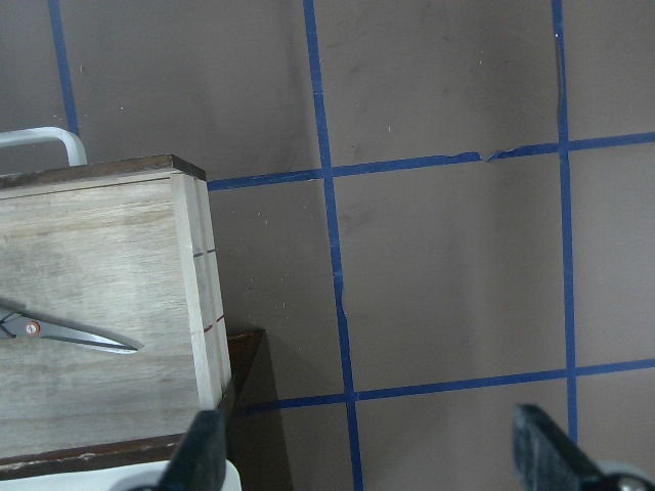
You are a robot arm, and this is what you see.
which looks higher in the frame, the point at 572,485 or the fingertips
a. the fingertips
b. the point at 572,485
a
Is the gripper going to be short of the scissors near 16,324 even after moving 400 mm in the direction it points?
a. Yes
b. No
b
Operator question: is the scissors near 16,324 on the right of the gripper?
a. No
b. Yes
a
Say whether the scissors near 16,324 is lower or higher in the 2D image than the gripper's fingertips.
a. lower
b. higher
b
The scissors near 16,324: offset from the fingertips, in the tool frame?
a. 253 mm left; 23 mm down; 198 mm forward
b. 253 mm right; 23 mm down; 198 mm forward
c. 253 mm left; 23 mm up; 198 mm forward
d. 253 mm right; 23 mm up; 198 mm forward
a
